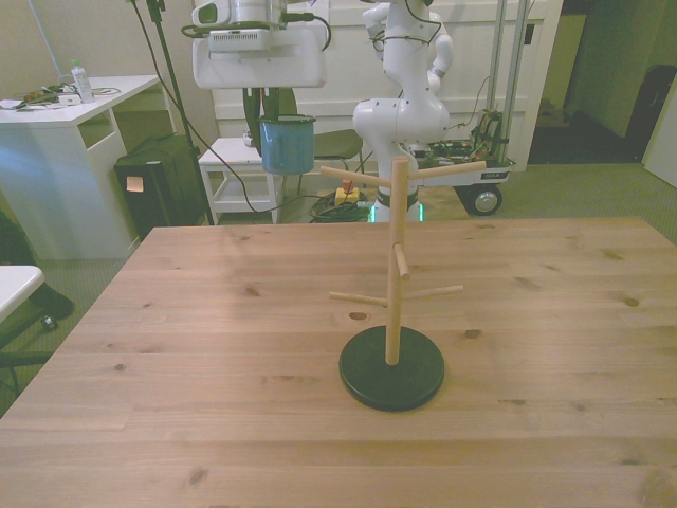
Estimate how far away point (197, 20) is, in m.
0.57
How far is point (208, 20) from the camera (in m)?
0.57
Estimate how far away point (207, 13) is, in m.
0.57
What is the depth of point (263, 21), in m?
0.55
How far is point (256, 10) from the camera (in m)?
0.54
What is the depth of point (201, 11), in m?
0.57
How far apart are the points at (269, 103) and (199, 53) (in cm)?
12.3
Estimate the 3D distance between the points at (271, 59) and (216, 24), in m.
0.09
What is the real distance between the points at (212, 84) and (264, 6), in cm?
13.6
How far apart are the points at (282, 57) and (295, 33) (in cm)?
3.6
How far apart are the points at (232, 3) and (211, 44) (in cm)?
7.3
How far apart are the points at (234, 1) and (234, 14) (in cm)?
1.5
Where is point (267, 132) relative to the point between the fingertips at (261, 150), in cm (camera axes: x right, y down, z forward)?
1.1, -2.3, -1.7
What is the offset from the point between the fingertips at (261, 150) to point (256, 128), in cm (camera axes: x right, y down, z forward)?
-0.4, -2.9, -2.0
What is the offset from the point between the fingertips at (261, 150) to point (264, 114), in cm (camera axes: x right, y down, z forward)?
1.0, -4.6, -3.0
